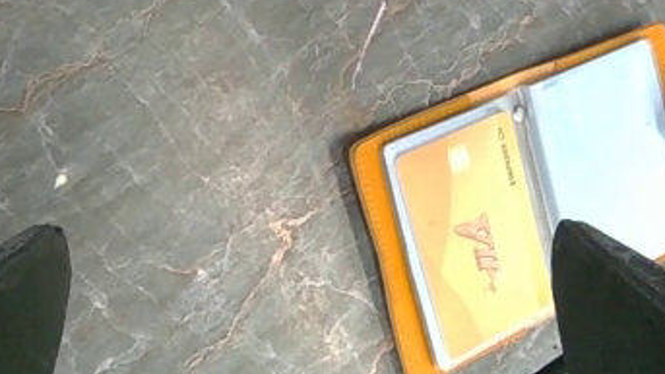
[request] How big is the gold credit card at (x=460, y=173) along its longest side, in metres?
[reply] 0.088
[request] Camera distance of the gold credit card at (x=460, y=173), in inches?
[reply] 12.6
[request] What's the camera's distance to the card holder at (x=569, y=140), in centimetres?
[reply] 34.3
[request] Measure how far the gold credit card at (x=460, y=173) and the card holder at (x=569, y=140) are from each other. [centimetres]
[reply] 5.5
